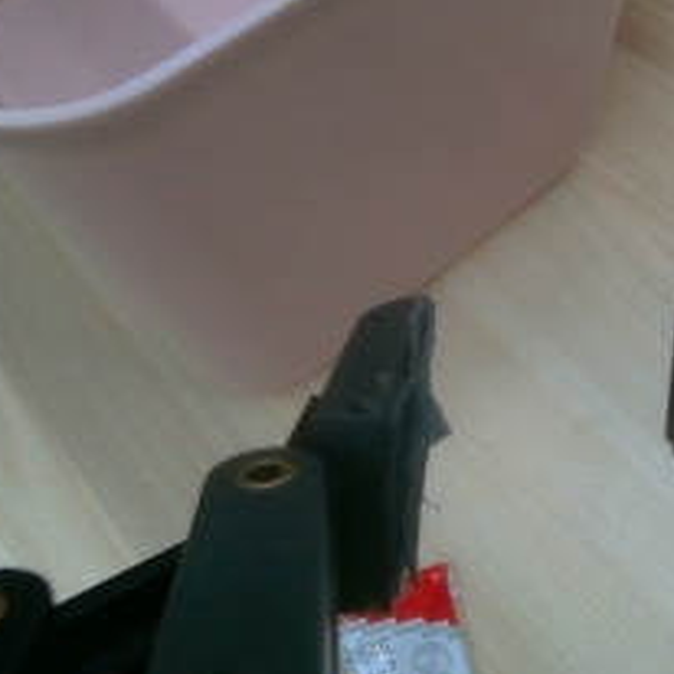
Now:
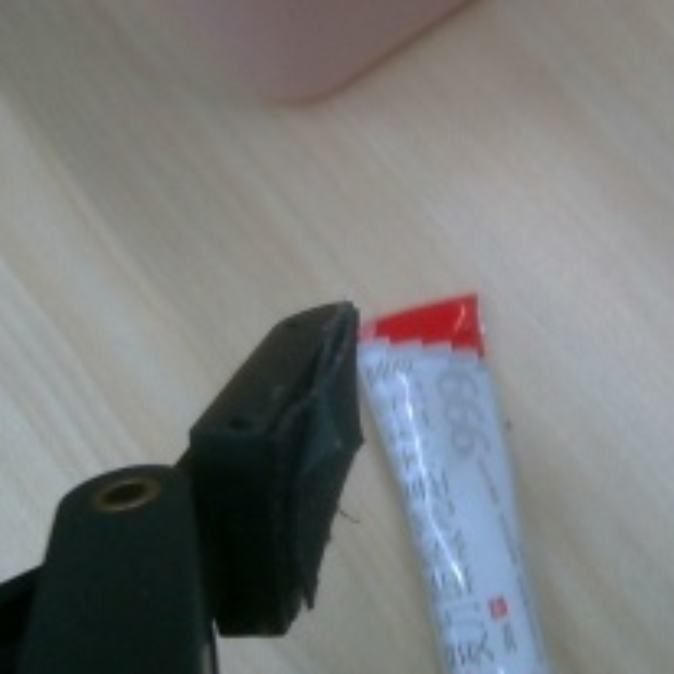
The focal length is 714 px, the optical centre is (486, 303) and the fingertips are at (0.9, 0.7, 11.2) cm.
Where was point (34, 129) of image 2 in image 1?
[51, 436]
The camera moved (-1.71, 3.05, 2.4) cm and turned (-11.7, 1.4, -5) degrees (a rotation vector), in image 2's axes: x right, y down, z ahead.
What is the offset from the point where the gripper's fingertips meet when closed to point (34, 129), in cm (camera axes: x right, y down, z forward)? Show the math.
In image 1: (51, 436)
Lens distortion: small
With the camera's turn undone = (51, 436) rotated by (11.7, -1.4, 5) degrees = (28, 251)
Shift in y = 251 - 129 = 122 px
Pixels from centre = 251 - 303 = -52 px
Depth = (focal length · move down - pixels from centre · move ahead) / shift = (714 · 3.05 - (-52) · 2.4) / 122 = (2177.7 - (-124.8)) / 122 = 2302.5 / 122 = 18.9 cm
Right of the camera ≈ -12.1 cm
Down from the camera ≈ -4.7 cm
Offset = (right, down, depth) - fingertips = (-12.1, -4.7, 18.9) - (0.9, 0.7, 11.2) = (-13.0, -5.4, 7.7) cm
Would closing now pinch that exact spot? no
